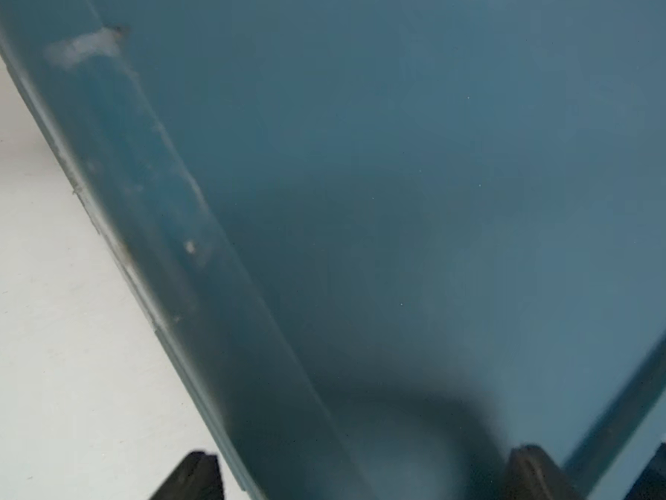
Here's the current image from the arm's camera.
Q: camera to the blue box seen at [394, 59] distance pls
[a] 7 inches
[b] 4 inches
[c] 3 inches
[d] 2 inches
A: b
Q: What's the depth of the spot at [266, 331] in this frame?
[a] 3 inches
[b] 1 inch
[c] 2 inches
A: a
Q: Is the spot at [600, 94] less than 2 inches from the camera?
[a] No
[b] Yes
A: a
Q: How far off is the spot at [148, 404] from whoever took this picture?
[a] 3 inches
[b] 11 inches
[c] 6 inches
A: b
Q: So how far away from us is the spot at [569, 252] in this picture?
[a] 5 inches
[b] 11 inches
[c] 7 inches
A: a
Q: Tell me the distance from the viewpoint to the spot at [653, 182].
[a] 32 inches
[b] 18 inches
[c] 10 inches
[d] 5 inches
A: d
Q: So how far away from us is the spot at [288, 1] in this picture?
[a] 2 inches
[b] 4 inches
A: b
